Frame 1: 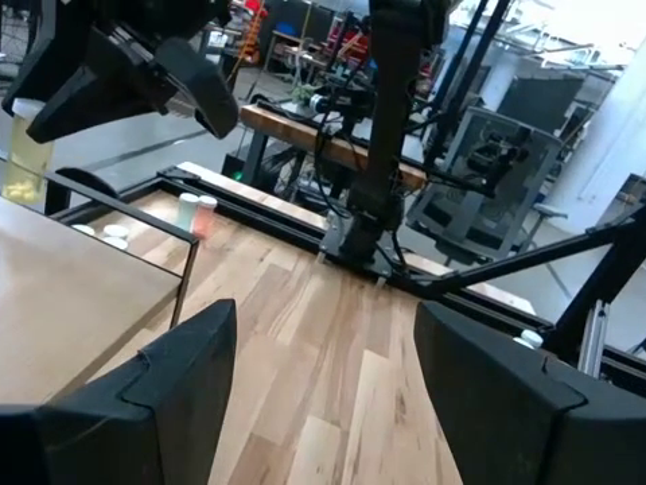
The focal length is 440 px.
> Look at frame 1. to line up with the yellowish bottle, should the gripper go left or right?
left
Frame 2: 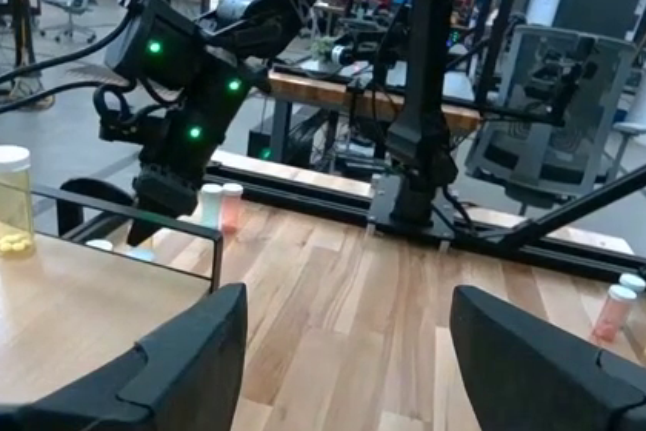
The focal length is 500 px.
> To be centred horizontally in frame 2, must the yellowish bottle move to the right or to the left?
right
